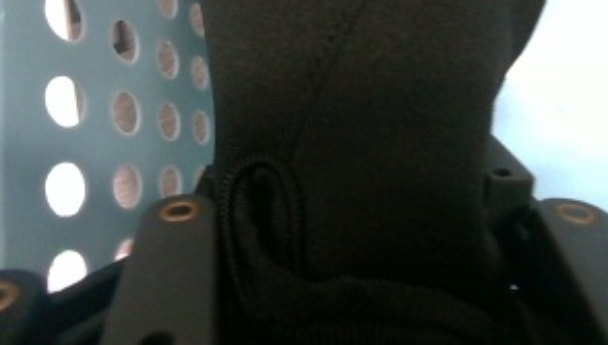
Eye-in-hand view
Quick one: depth of the black glove @ 371,60? [inches] Answer: 2.6 inches
Quick one: depth of the spot at pixel 325,226? [inches] Answer: 2.8 inches
Q: distance between the black glove @ 371,60 and the spot at pixel 294,213? [inches] Answer: 1.0 inches
Looking at this photo, what's the depth of the spot at pixel 323,17? [inches] Answer: 2.7 inches
Is distance camera to the spot at pixel 276,122 smaller than 1.8 inches? (yes/no) Answer: No
How far is the spot at pixel 242,73 away from the spot at pixel 311,242? [inches] Answer: 1.1 inches
